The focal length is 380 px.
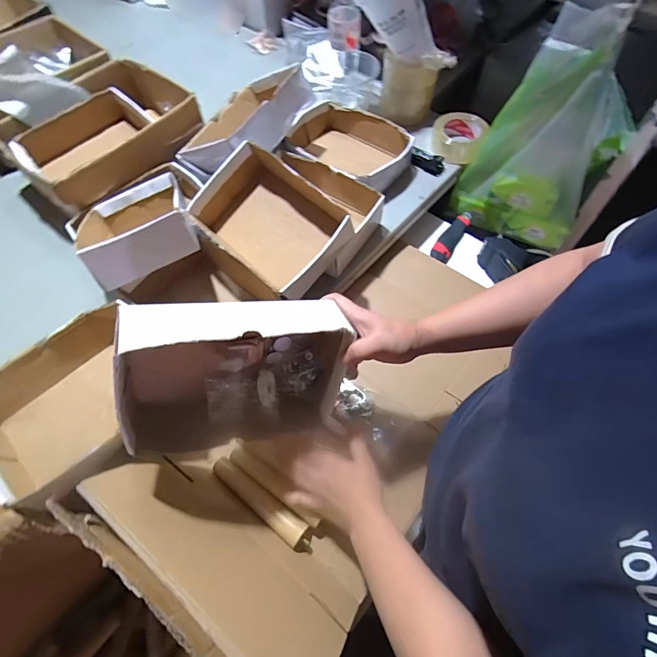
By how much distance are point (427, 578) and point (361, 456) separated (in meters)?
0.151

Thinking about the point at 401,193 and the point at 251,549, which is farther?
the point at 401,193

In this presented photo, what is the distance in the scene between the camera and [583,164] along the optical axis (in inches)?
28.77

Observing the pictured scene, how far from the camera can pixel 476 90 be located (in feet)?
3.487

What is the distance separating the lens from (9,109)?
716mm

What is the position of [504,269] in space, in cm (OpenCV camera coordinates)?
(33.4, -11.2, 72.3)

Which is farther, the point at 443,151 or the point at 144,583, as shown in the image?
the point at 443,151

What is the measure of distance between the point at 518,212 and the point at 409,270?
305 mm

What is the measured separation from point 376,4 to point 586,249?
0.596 meters

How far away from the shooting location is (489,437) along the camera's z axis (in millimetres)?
296

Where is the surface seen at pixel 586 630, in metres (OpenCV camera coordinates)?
(0.117, 0.137, 0.173)

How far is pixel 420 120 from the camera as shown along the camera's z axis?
2.910 feet

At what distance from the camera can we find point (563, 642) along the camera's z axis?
0.185 metres

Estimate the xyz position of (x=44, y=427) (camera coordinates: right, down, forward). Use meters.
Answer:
(-0.385, 0.135, 0.516)

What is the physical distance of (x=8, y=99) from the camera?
0.708 m

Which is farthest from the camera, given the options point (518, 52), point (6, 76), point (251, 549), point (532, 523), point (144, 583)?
point (518, 52)

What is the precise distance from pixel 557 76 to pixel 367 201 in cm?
37.5

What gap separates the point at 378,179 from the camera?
72.0 cm

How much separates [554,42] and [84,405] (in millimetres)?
903

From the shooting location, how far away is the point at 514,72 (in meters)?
0.803

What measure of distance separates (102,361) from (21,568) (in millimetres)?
257

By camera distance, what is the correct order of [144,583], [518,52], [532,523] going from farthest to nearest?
[518,52]
[144,583]
[532,523]

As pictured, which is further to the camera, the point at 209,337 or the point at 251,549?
the point at 251,549
